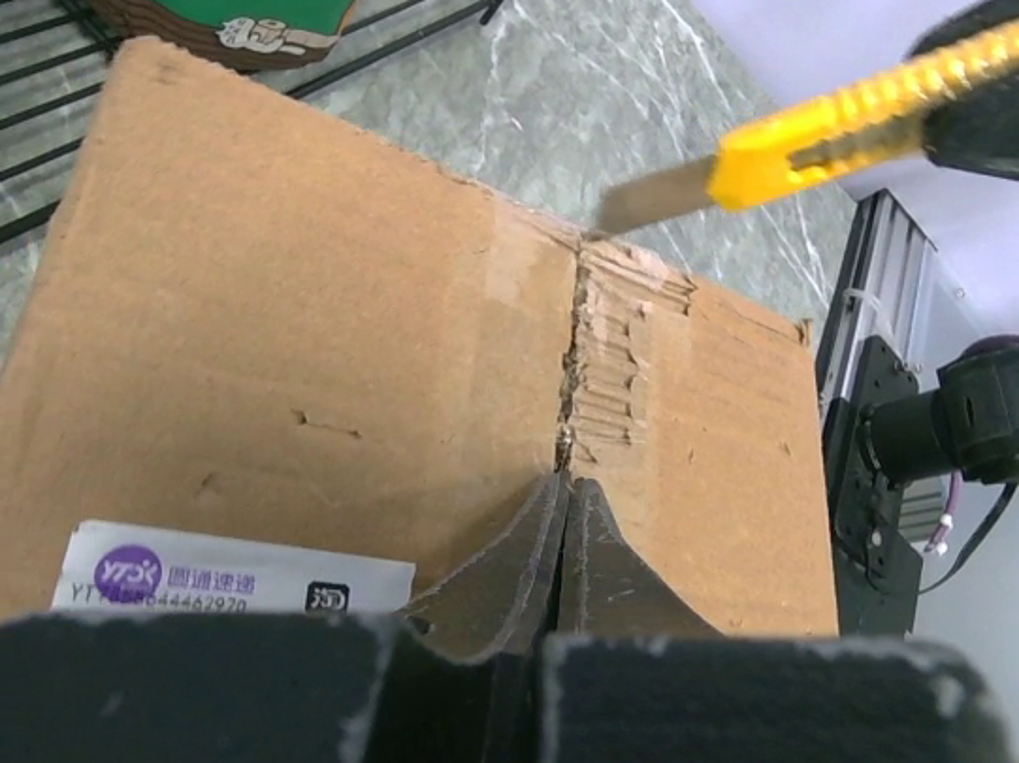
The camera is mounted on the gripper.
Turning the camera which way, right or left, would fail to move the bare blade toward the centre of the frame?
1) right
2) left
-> 2
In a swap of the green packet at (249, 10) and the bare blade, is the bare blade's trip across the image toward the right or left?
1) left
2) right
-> 1
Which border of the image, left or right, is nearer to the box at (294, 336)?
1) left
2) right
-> 1
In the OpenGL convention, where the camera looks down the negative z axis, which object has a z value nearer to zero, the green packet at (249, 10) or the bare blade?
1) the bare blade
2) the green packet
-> 1
